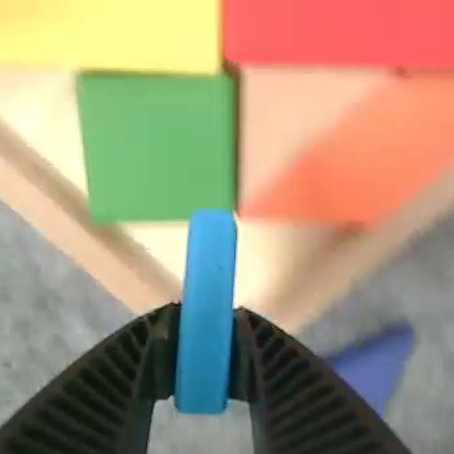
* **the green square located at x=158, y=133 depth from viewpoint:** 14.0cm.
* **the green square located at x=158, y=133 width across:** 3.6cm.
